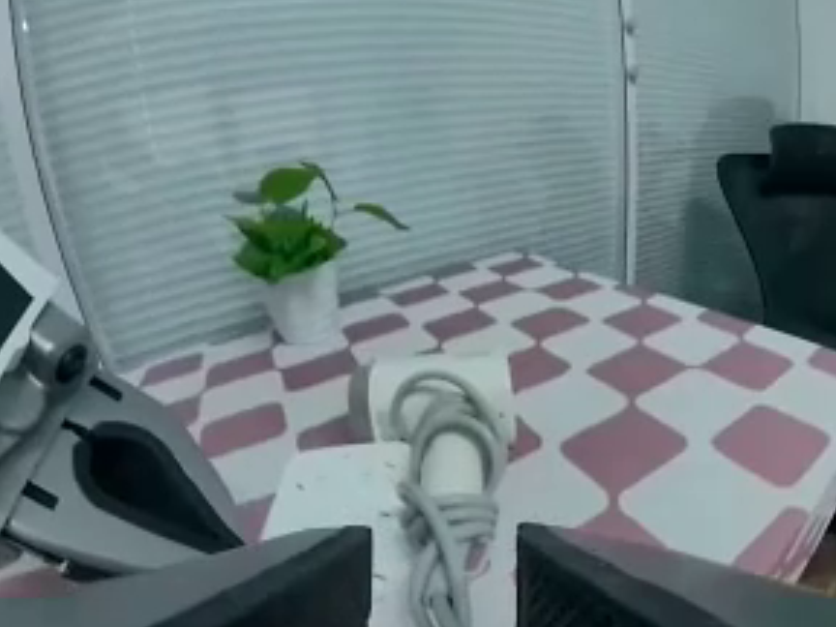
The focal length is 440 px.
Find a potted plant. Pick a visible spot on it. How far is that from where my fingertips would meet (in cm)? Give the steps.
Where the fingertips would meet: at (432, 516), depth ≈ 10.7 cm
Potted plant: at (288, 251), depth ≈ 49.3 cm
Ahead = object depth - fingertip depth = 49.3 - 10.7 = 38.6 cm
Right of the fingertips ≈ -19.3 cm
Down from the fingertips ≈ -12.3 cm
Distance = sqrt(ahead^2 + right^2 + down^2) = sqrt(38.6^2 + (-19.3)^2 + (-12.3)^2) = 44.9 cm
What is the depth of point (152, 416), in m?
0.179
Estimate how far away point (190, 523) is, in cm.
16.9
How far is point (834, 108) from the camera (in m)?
1.366
